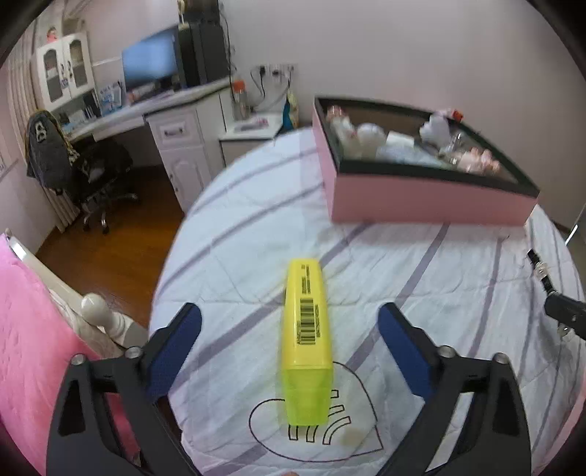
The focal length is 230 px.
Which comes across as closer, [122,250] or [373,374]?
[373,374]

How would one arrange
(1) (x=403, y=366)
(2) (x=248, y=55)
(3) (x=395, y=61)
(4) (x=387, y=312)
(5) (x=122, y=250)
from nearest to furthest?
1. (1) (x=403, y=366)
2. (4) (x=387, y=312)
3. (3) (x=395, y=61)
4. (2) (x=248, y=55)
5. (5) (x=122, y=250)

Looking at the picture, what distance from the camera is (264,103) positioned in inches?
47.57

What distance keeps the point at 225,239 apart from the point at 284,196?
7.2 cm

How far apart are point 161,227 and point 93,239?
2.131 ft

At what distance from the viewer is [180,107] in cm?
79.1

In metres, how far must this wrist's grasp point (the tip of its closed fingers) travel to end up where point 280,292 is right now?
0.011

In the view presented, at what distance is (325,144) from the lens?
20.2cm

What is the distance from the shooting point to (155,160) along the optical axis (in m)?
1.661

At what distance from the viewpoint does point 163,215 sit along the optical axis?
131.9cm

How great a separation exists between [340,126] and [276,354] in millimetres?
221

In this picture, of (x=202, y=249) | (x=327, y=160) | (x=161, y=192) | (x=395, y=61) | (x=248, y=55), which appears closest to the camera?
(x=202, y=249)

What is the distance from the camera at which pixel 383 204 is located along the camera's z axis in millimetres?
170

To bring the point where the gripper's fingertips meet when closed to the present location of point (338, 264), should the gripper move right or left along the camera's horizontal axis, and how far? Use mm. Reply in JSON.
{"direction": "right", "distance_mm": 35}

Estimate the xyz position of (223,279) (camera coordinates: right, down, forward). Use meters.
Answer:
(-0.044, 0.026, 0.148)

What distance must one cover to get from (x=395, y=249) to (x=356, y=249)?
33 mm

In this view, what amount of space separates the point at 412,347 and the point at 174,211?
1.513 m

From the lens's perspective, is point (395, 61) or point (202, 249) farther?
point (395, 61)

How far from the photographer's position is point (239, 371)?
106 mm

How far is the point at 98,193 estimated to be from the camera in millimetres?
1173

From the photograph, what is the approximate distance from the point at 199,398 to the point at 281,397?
1.80 inches

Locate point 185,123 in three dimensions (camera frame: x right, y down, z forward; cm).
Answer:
(-46.8, -53.6, 85.0)

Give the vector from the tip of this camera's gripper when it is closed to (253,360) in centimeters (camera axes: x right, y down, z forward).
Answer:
(-1.9, 3.1, -2.0)

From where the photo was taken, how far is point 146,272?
1.021m

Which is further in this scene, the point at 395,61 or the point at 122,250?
the point at 122,250

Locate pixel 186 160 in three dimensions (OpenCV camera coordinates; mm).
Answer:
(-512, -409, 1003)

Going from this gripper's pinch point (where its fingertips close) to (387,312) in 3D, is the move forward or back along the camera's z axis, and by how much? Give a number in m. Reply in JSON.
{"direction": "back", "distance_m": 0.036}
